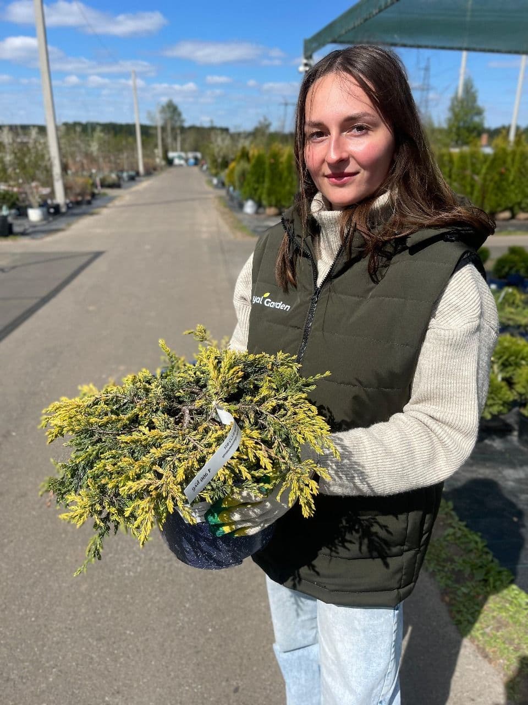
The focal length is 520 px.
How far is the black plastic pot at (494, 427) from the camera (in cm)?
386.3
